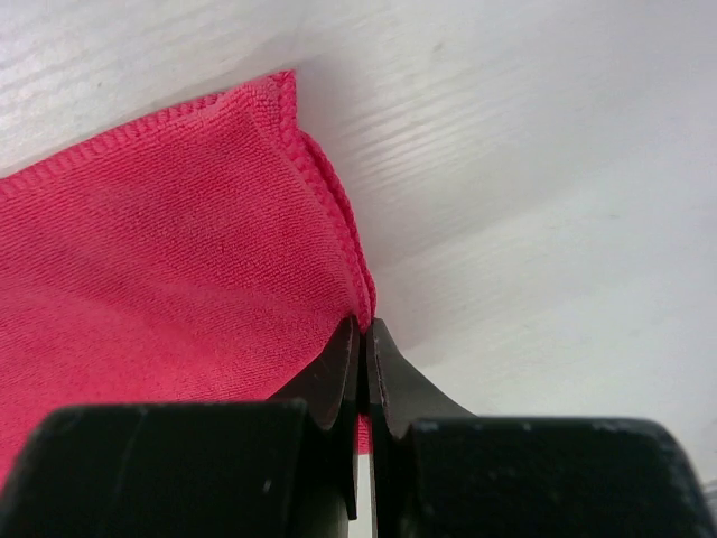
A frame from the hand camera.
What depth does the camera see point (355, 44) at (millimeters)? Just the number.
129
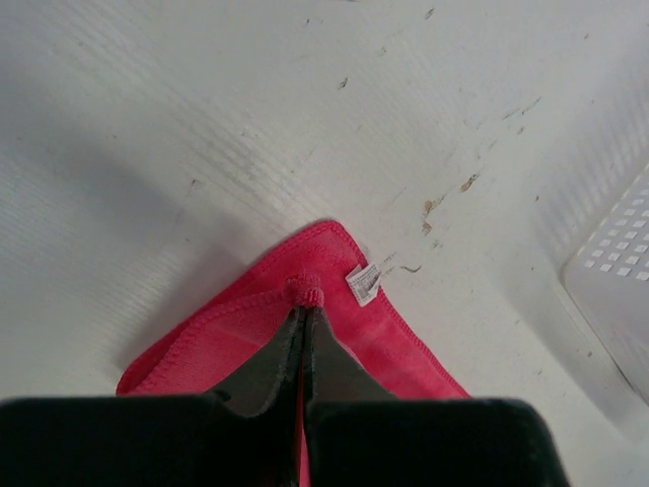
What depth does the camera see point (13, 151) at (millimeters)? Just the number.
154
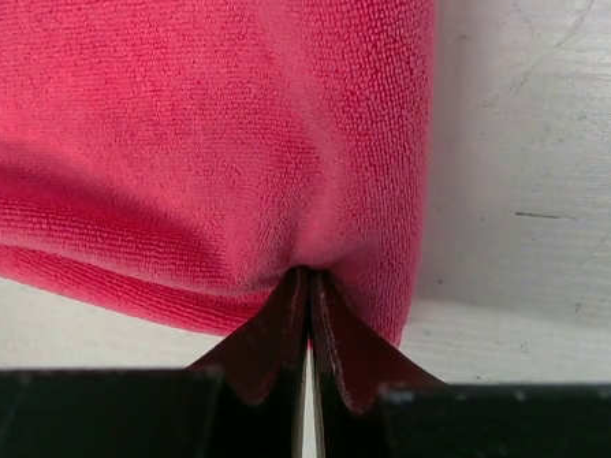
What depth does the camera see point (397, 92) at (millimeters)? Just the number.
107
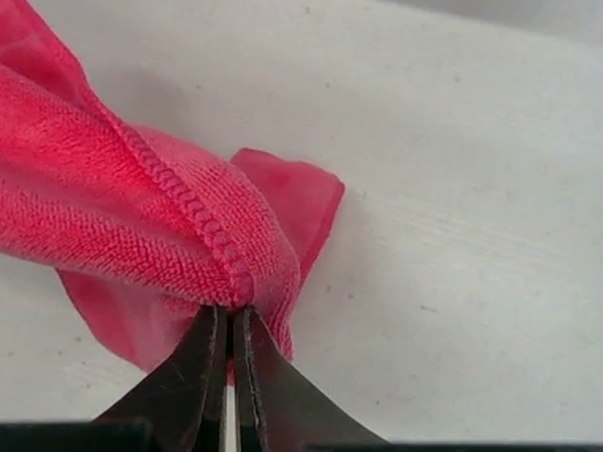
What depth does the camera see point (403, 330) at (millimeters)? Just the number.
398
